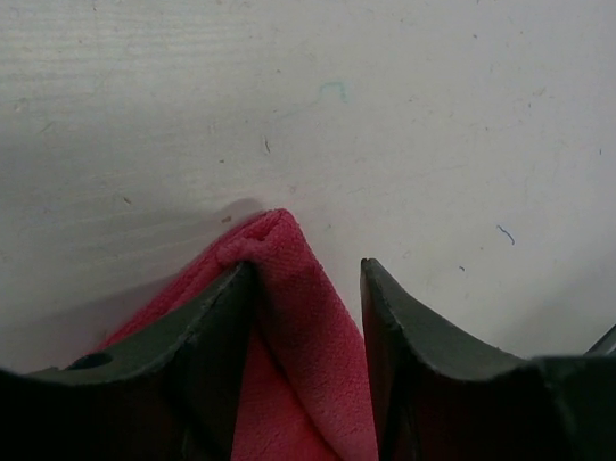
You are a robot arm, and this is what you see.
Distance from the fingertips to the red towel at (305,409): six centimetres.
